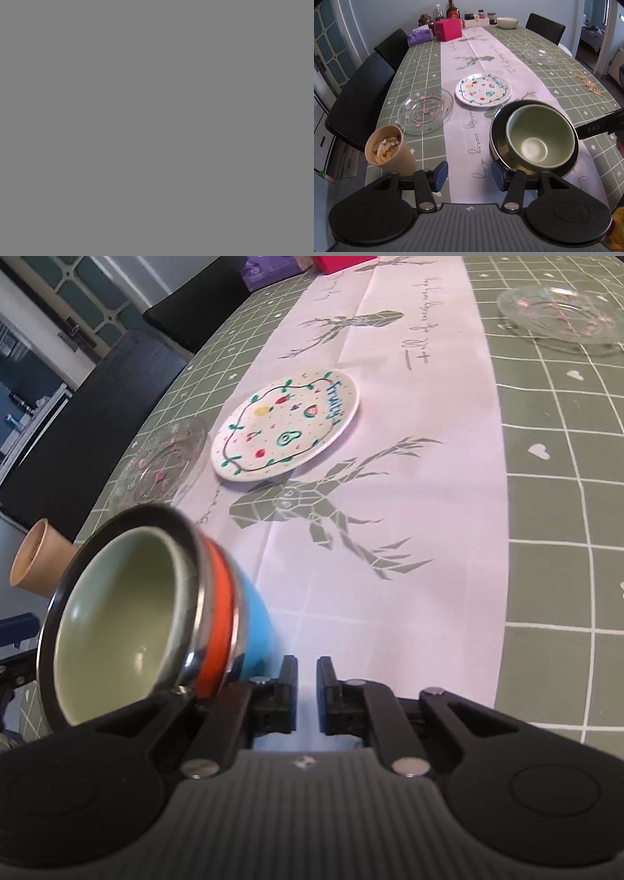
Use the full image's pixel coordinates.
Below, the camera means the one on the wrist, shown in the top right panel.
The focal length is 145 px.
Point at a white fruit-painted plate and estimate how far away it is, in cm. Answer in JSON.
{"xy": [483, 89], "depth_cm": 36.9}
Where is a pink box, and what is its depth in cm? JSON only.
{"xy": [447, 29], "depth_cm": 62.3}
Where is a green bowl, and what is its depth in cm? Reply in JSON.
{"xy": [539, 135], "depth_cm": 19.7}
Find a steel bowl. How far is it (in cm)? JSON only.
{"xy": [497, 133], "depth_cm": 18.2}
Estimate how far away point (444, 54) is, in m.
0.558
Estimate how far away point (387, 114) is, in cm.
35.9
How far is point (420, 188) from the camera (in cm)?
7.5
